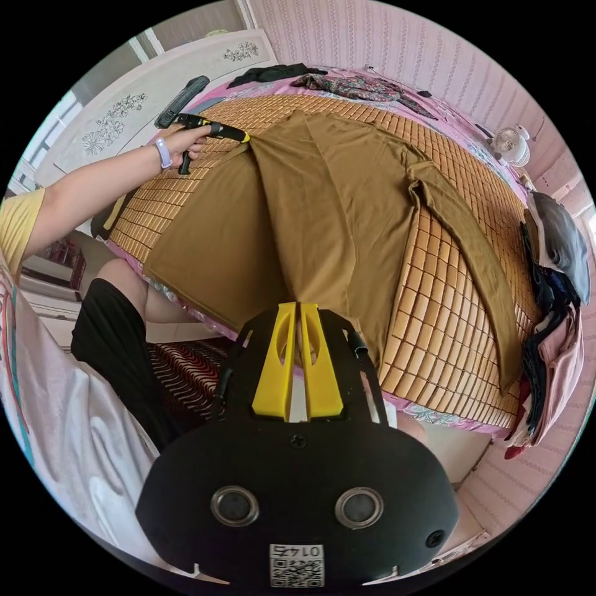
The picture puts the point at (443,234) at a depth of 0.24 m.
The picture puts the point at (311,162) at a depth of 0.29 m.
The picture puts the point at (159,363) at a depth of 0.29 m.
The picture puts the point at (262,282) at a depth of 0.25 m.
